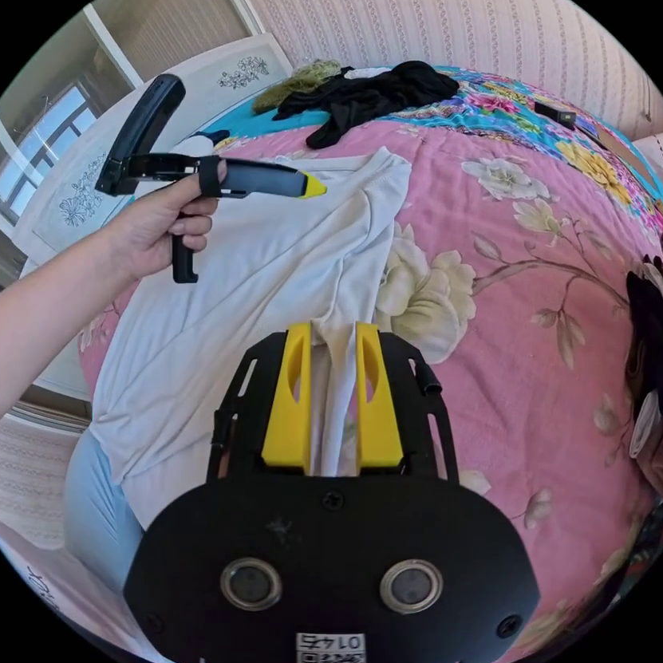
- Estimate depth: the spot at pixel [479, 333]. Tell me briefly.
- 6.1 inches, roughly.
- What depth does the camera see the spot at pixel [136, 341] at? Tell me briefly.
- I'd say 10.2 inches.
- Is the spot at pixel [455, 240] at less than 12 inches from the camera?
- yes
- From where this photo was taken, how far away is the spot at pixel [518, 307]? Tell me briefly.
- The camera is 5.9 inches from the spot at pixel [518, 307].
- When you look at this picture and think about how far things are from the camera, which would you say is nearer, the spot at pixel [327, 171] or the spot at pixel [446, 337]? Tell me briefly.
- The spot at pixel [446, 337], by the look of it.
